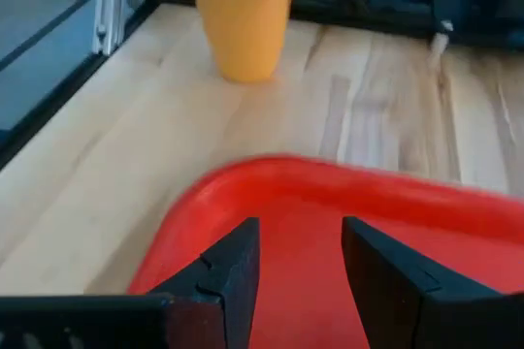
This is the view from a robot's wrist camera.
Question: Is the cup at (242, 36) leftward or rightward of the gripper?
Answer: left

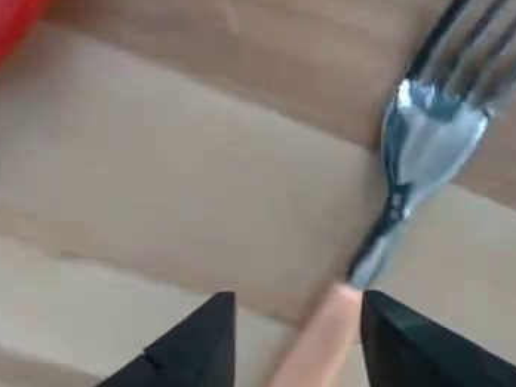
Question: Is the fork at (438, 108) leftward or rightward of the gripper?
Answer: right

